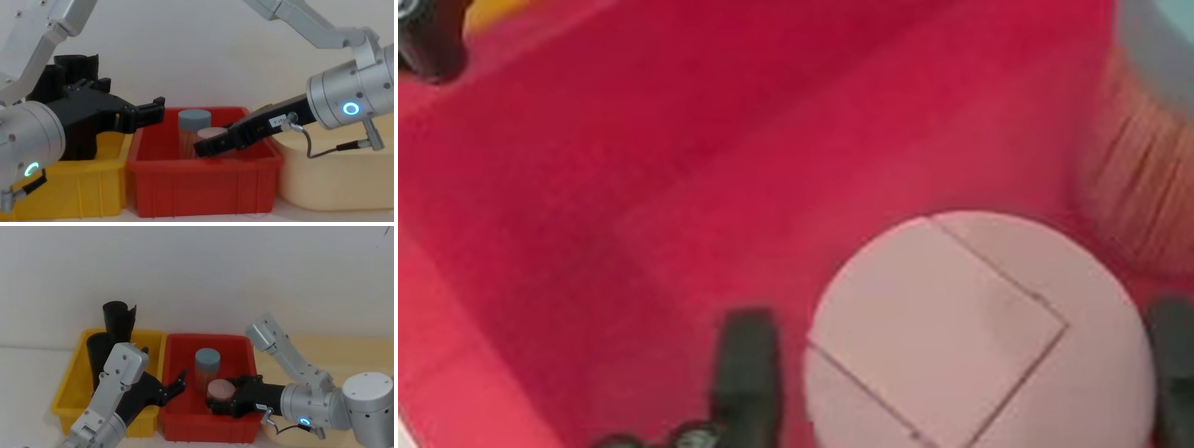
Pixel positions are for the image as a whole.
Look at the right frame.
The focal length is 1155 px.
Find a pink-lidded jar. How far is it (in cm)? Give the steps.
Position in the image: (984, 385)
Opposite edges: (803, 383), (1151, 383)
Size in the image = 1151 - 803 = 348 px
Real size ≈ 4.3 cm
Distance = focal length · real size / size in the image = 1155 · 4.3 / 348 = 14.3 cm
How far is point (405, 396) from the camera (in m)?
0.165
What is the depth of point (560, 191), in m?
0.234
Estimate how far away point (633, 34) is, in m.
0.216
